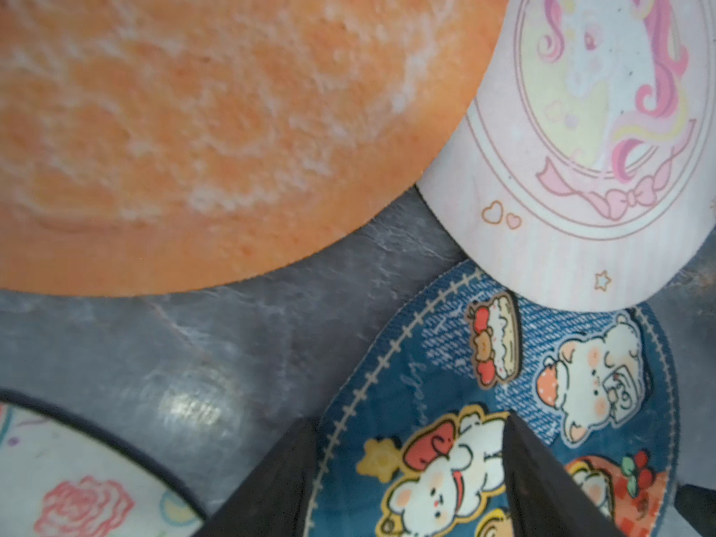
Which is farther from the gripper's fingertips, the pink unicorn coaster at x=578, y=183 or the bunny coaster at x=474, y=355?
1. the bunny coaster
2. the pink unicorn coaster
2
Horizontal position check: is the pink unicorn coaster at x=578, y=183 right or left of the orange coaster at x=190, y=140 in the image?
1. left
2. right
2
Using the bunny coaster at x=474, y=355 as the origin, is the orange coaster at x=190, y=140 up or down along the image's vertical axis?
1. up
2. down
1
The pink unicorn coaster at x=578, y=183 is fixed in place. Closer to the camera or farther from it: which way does the orange coaster at x=190, y=140 have to go to reach it?
1. farther
2. closer
1
